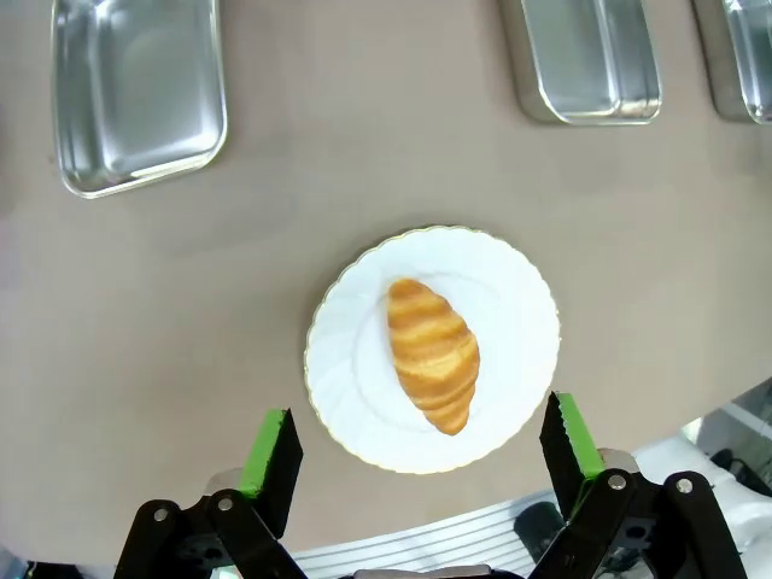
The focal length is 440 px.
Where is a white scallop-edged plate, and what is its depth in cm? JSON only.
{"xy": [489, 282], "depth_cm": 35.3}
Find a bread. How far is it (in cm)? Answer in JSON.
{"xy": [436, 350], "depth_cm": 32.5}
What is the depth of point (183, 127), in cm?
28.9
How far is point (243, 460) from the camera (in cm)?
36.8
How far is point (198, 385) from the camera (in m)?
0.343
